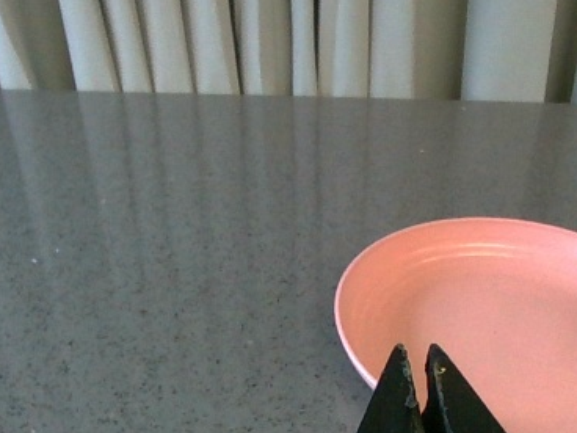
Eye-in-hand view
Need to know the nearer one: the point at [248, 422] or the point at [203, 14]. Answer in a sentence.
In the comparison between the point at [248, 422] and the point at [203, 14], the closer to the camera is the point at [248, 422].
Give the depth of the point at [479, 82] relative to the camera. Answer in a sentence.
Relative to the camera, the point at [479, 82] sits at a depth of 70.2 centimetres.
Looking at this photo, is the point at [63, 371] or the point at [301, 54] farther from where the picture was taken? Answer in a sentence.
Between the point at [63, 371] and the point at [301, 54], the object deeper in the scene is the point at [301, 54].
What is the distance between the camera and the point at [123, 218]? Answer in a sentence.
The camera is separated from the point at [123, 218] by 47.8 centimetres.
Find the depth of the point at [275, 211]. Answer in a sentence.
Judging by eye, the point at [275, 211] is 48.3 centimetres from the camera.
what is distance between the point at [248, 422] and the point at [63, 371]
Answer in a sentence.
The point at [248, 422] and the point at [63, 371] sit about 10.6 centimetres from each other.
What is the true 3D distance from the point at [479, 82] to the point at [203, 14]? Answer in a sentence.
In the real scene, the point at [479, 82] and the point at [203, 14] are separated by 31.6 centimetres, point to point.
